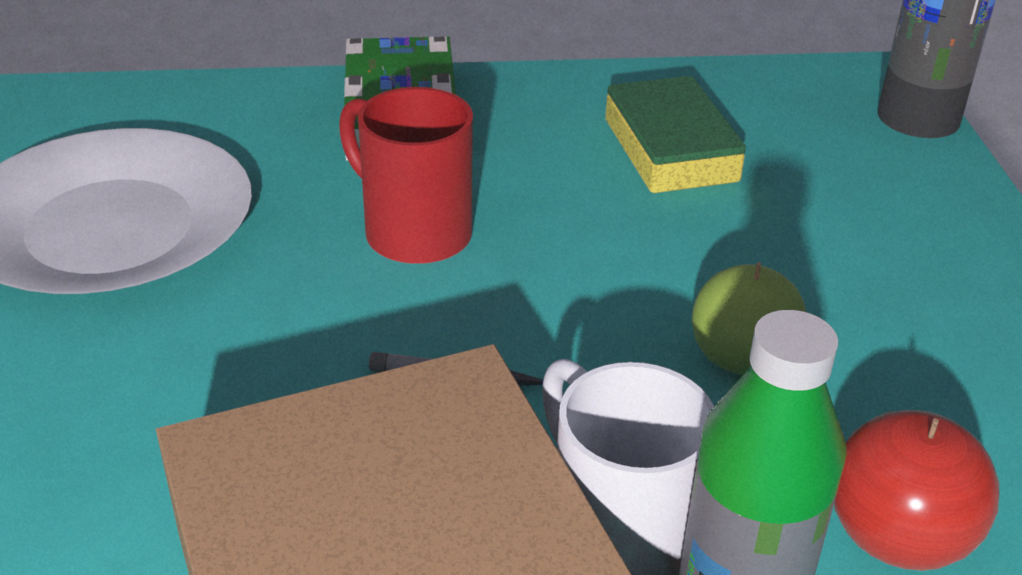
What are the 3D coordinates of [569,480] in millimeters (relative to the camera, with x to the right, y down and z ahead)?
(25, 83, 536)

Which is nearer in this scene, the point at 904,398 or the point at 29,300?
the point at 904,398

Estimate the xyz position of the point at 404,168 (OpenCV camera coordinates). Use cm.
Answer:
(-6.2, -7.0, 72.9)

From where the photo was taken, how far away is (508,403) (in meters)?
0.57

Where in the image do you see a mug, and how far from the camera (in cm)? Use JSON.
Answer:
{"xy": [631, 435], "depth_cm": 60.5}

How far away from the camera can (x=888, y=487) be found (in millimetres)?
557

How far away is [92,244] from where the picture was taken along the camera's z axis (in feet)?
2.54

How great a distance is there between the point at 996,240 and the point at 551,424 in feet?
1.17

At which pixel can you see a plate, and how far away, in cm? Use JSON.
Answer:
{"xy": [115, 209], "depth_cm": 80.5}

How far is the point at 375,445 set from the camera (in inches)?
21.65

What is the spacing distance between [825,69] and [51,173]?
578 millimetres

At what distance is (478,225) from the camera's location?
80.6cm

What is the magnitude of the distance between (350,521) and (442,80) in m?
0.45

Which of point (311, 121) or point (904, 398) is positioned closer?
point (904, 398)

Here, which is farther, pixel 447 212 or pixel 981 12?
pixel 981 12

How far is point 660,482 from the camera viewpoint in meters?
0.53

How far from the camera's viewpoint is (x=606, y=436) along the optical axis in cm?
60.4

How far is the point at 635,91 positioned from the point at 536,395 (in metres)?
0.29

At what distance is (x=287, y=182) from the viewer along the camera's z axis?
0.84 metres
